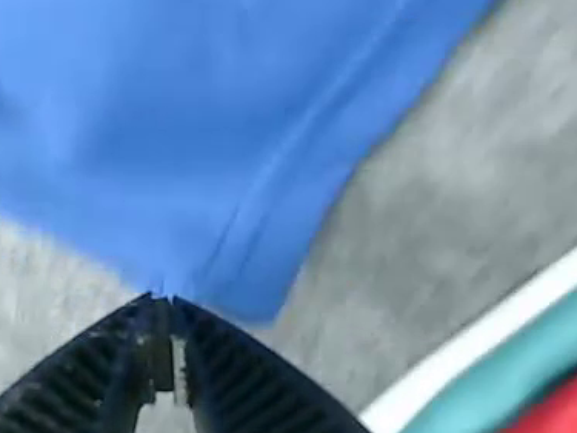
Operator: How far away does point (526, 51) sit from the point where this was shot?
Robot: approx. 5.6 inches
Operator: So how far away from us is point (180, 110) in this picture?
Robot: approx. 5.6 inches
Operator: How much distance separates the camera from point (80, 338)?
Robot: approx. 4.6 inches
